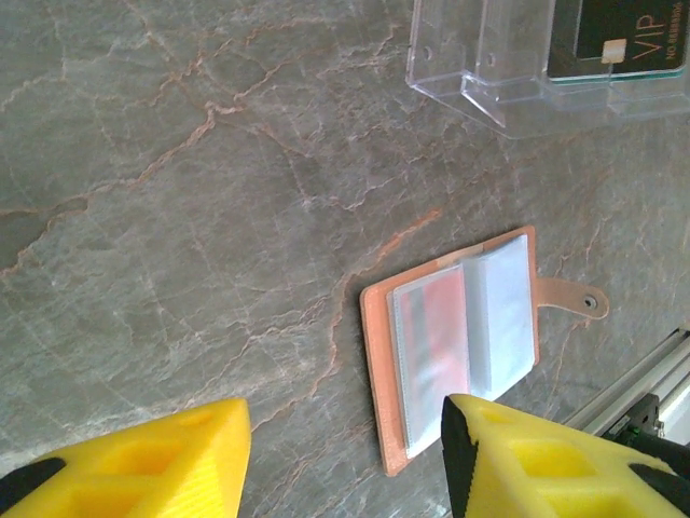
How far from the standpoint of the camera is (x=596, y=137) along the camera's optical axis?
0.356 metres

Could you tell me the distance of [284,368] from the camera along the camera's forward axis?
0.185m

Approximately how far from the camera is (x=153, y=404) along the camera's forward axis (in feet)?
0.501

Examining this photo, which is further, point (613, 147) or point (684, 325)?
point (684, 325)

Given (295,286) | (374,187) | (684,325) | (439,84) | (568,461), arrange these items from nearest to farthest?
(568,461)
(295,286)
(374,187)
(439,84)
(684,325)

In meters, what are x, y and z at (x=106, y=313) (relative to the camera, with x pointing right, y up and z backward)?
(-0.078, -0.018, -0.141)

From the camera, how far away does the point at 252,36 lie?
0.164 m

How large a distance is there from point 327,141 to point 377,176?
0.110ft

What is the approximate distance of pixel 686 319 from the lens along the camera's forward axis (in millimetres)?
570

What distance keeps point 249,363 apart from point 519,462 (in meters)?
0.129

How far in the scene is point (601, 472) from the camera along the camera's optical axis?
0.198 feet

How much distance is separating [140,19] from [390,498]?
0.825ft

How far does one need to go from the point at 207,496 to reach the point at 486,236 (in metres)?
0.239

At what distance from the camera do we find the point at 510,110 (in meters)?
0.275

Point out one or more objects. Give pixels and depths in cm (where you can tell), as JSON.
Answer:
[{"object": "reddish-brown leather wallet", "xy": [377, 356], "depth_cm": 21.0}, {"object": "clear plastic stand", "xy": [507, 81]}, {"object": "black credit card", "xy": [617, 38]}]

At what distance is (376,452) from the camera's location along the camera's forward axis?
225mm

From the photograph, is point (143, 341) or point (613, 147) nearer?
point (143, 341)

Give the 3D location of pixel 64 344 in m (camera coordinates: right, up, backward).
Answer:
(-0.088, -0.027, -0.134)
